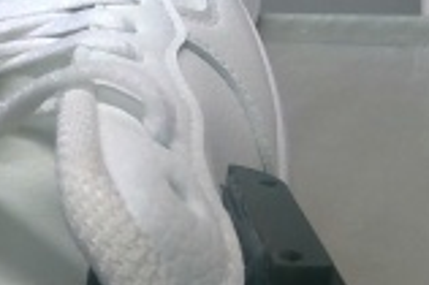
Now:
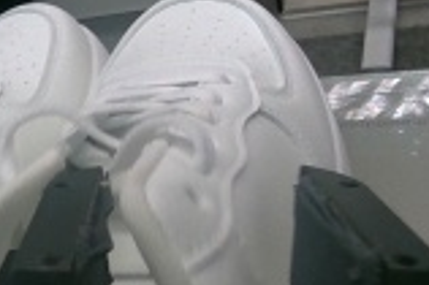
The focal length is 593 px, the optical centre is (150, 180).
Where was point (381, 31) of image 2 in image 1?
out of view
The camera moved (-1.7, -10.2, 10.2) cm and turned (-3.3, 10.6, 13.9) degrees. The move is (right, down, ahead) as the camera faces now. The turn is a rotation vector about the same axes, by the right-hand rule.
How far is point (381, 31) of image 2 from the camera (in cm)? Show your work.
Same point in image 1: out of view, so can't triangulate
Estimated depth ≈ 147.4 cm
